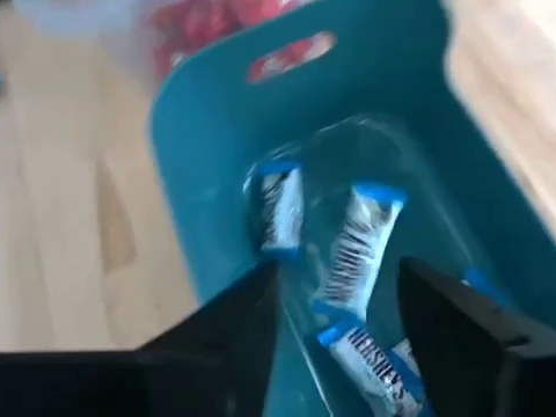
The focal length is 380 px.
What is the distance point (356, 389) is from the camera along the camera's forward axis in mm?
254

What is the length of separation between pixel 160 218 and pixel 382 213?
0.185m

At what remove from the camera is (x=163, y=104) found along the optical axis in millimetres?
218

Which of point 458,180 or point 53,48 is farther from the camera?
point 53,48

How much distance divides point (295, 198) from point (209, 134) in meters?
0.083

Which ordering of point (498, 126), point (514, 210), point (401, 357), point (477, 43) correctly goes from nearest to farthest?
point (514, 210) < point (401, 357) < point (498, 126) < point (477, 43)

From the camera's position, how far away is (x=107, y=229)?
0.335 meters

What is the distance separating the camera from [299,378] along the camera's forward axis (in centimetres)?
25.2

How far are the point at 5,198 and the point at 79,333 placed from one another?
15.2 centimetres

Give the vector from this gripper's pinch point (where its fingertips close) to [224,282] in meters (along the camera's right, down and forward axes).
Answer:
(-0.050, 0.023, 0.109)

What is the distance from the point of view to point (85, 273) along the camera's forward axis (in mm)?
325

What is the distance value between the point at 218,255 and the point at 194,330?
16.4cm

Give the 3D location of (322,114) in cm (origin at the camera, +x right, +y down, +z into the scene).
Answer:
(3.7, -7.7, 30.4)

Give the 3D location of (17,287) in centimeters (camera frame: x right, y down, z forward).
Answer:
(-21.8, 6.7, 33.2)

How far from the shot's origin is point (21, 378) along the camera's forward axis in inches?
1.47

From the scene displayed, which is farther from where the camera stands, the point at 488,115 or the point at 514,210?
the point at 488,115

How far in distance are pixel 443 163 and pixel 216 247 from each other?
6.93 inches

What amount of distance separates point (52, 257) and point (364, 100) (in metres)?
0.294

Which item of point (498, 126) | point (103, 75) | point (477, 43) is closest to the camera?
point (498, 126)

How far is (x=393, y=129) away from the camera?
1.016 ft

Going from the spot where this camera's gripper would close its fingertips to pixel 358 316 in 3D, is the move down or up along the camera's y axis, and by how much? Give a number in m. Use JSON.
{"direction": "down", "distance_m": 0.060}

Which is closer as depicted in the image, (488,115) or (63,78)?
(488,115)

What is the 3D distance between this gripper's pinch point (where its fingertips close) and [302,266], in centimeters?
18.4

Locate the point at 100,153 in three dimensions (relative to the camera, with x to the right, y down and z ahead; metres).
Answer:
(-0.163, -0.051, 0.361)

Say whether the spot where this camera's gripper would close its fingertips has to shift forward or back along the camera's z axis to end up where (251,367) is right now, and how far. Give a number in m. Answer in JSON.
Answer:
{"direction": "back", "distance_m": 0.035}

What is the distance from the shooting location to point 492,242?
24.7cm

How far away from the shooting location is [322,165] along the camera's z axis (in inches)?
12.37
